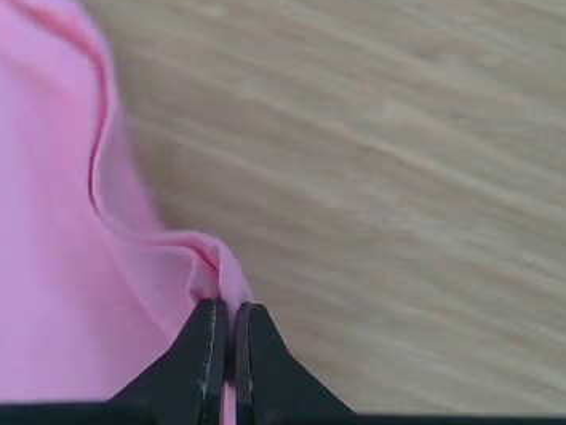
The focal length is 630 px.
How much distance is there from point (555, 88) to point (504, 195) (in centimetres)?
4.2

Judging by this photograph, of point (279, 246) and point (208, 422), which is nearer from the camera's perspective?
point (208, 422)

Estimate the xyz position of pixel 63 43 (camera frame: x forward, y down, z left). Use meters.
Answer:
(0.180, -0.049, 0.064)

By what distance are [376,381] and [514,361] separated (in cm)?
4.3

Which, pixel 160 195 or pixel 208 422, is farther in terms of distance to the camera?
pixel 160 195

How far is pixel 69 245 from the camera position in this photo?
0.173m

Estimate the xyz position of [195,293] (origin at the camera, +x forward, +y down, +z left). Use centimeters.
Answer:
(17.2, 2.2, 2.4)

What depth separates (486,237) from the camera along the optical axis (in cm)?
19.6

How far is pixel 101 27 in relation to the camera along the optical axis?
0.620 feet

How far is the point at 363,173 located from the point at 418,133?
0.074 feet

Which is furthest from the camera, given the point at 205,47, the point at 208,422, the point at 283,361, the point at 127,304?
the point at 205,47

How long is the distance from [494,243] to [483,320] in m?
0.024

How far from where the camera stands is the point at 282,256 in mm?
184

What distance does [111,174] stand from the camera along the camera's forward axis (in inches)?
6.95

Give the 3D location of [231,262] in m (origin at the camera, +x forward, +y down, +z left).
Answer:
(0.176, 0.014, 0.015)

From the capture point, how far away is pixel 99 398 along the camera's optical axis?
0.166 meters

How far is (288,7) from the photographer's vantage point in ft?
0.659

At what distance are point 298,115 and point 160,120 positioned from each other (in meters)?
0.042

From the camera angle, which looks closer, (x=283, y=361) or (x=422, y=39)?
(x=283, y=361)

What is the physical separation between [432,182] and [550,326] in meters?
0.057

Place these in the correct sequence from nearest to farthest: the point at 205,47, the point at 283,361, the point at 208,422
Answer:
the point at 208,422
the point at 283,361
the point at 205,47

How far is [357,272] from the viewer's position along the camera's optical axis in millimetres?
187

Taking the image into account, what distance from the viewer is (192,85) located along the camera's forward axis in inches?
7.49
